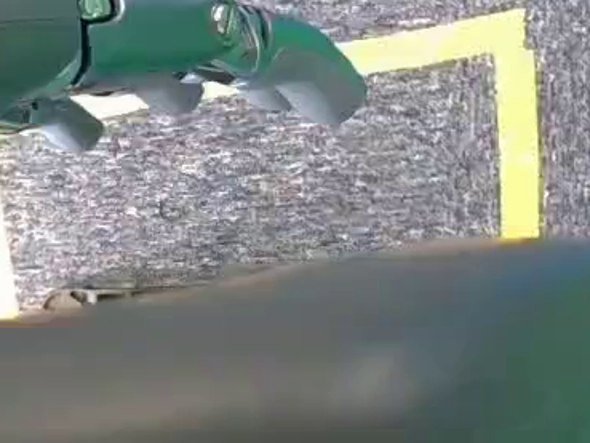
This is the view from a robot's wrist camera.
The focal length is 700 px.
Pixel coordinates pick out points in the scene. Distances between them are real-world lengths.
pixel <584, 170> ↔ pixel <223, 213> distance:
36 centimeters
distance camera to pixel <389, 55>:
76 centimeters
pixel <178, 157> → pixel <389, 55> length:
25 centimeters
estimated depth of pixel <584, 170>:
75 centimeters
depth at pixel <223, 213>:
78 centimeters
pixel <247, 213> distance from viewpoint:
78 centimeters
